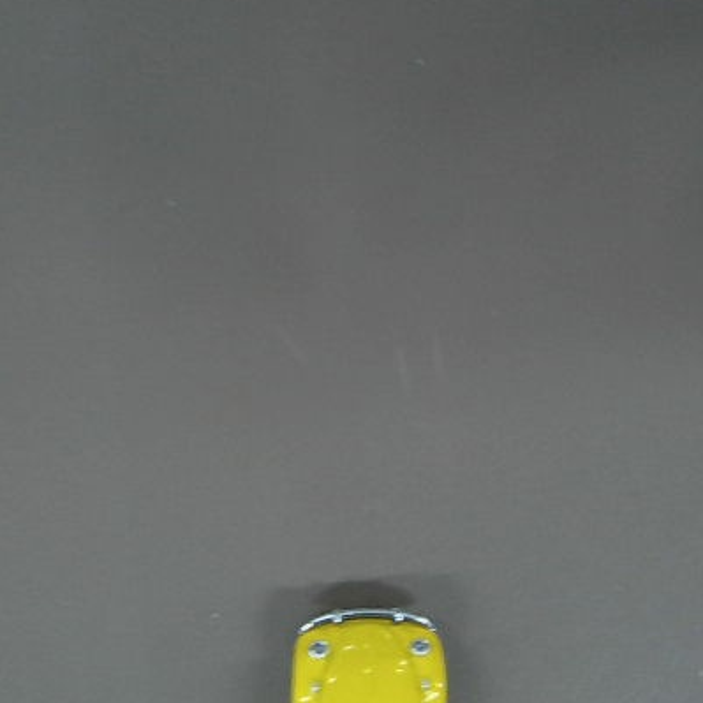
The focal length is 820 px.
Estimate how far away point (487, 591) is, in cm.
27.3
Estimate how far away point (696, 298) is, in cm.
26.7
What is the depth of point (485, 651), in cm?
27.5
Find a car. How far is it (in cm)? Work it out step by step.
Pixel: (369, 666)
Edges: (291, 692), (446, 692)
Size in pixels = 446 - 291 = 155 px
Physical size ≈ 4.7 cm
Depth = focal length × physical size / size in pixels = 820 × 4.7 / 155 = 24.9 cm
